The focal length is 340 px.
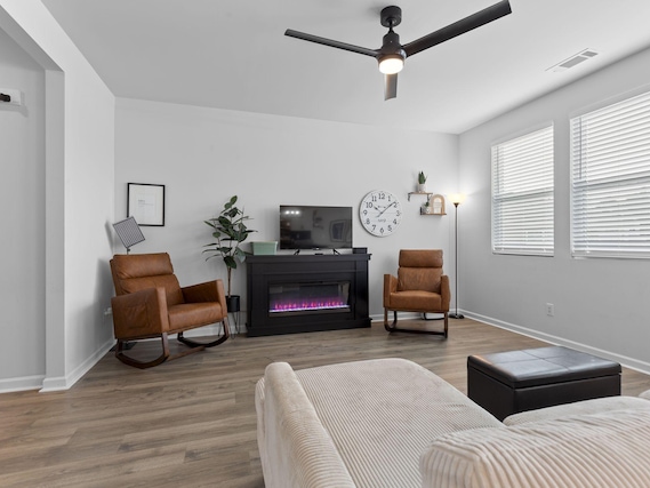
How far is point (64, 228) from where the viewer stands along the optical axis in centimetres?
252

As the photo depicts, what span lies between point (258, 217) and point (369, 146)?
5.82 ft

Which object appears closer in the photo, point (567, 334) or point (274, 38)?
point (274, 38)

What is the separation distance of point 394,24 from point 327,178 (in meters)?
2.26

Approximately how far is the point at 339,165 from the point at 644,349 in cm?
354

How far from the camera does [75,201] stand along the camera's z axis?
272cm

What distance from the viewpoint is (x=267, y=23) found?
7.99ft

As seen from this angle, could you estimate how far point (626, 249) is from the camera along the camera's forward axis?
2785mm

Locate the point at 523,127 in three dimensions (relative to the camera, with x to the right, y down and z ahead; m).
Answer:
(2.29, -1.34, 3.82)

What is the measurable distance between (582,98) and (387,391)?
137 inches

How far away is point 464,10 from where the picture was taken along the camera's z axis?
89.0 inches

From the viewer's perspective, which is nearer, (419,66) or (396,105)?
(419,66)

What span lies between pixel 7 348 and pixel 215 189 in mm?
2291

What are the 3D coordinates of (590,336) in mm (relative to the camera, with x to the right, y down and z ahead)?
(2466, 860, 3066)

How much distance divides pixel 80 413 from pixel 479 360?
239 centimetres

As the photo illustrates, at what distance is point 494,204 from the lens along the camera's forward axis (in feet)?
14.1

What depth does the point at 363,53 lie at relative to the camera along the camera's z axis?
2.24 m

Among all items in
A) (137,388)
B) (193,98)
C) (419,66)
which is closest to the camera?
(137,388)

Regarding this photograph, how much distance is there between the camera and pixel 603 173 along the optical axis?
2972 millimetres

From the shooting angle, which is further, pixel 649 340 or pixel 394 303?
pixel 394 303

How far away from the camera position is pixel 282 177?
426 centimetres

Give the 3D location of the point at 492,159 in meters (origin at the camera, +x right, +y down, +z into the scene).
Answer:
(2.17, -1.09, 4.30)

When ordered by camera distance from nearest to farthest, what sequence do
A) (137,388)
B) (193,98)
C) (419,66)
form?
(137,388), (419,66), (193,98)
